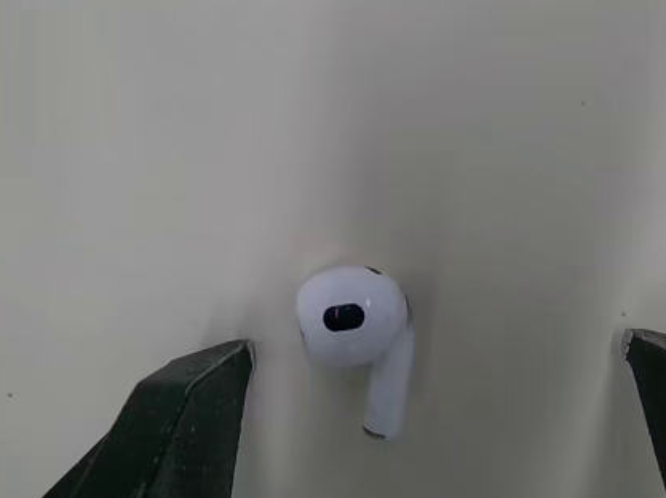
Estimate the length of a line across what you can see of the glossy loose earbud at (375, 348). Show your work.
True span ≈ 1.6 cm
Edges: (322, 362), (415, 339)
Span in pixels = √((415 − 322)² + (362 − 339)²) = 96 px
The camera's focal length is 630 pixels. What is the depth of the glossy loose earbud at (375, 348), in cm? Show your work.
Distance = focal length × true span / span in pixels = 630 × 1.6 / 96 = 10.5 cm
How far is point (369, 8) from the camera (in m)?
0.09
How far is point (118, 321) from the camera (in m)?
0.10
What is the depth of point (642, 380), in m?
0.10
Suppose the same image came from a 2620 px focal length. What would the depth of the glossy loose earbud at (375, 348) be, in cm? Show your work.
Distance = focal length × true span / span in pixels = 2620 × 1.6 / 96 = 43.7 cm
